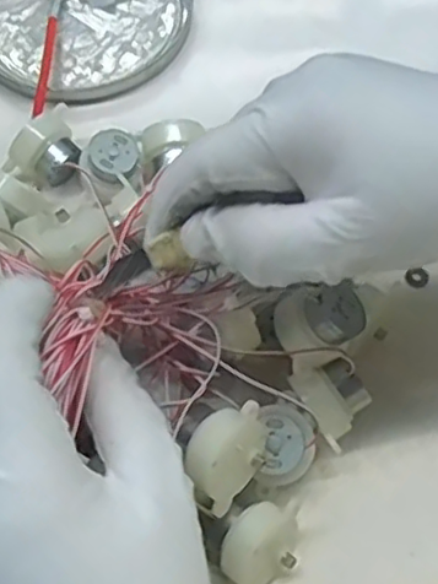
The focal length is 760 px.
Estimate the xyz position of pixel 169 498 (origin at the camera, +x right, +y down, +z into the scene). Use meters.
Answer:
(-0.015, 0.066, 0.243)

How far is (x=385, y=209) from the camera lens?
0.757 ft

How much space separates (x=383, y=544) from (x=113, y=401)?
13.1 centimetres

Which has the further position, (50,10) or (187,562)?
(50,10)

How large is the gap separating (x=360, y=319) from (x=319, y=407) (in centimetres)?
3.9

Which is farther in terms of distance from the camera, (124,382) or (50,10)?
(50,10)

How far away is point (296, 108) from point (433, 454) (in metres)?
0.17

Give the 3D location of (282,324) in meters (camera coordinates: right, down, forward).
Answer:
(0.026, 0.013, 0.306)

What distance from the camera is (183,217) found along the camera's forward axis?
26.1 centimetres

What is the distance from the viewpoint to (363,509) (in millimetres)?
313

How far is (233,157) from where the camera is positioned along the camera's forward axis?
0.24m

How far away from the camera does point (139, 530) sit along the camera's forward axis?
0.760 feet

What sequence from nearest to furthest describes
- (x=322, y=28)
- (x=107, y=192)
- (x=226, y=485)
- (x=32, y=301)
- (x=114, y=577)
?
(x=114, y=577) → (x=32, y=301) → (x=226, y=485) → (x=107, y=192) → (x=322, y=28)

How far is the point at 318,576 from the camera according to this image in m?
0.30

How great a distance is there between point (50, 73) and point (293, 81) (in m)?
0.23

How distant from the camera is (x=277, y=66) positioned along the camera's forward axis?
42.9 centimetres

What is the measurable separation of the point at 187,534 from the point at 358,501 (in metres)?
0.10

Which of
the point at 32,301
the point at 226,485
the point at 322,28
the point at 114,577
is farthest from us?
the point at 322,28

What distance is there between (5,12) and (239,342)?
0.28 m

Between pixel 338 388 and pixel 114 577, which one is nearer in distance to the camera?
pixel 114 577

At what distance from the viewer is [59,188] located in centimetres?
38.8

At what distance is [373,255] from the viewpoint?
0.777ft

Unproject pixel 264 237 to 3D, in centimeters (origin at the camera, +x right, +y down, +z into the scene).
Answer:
(1.4, -1.7, 24.1)
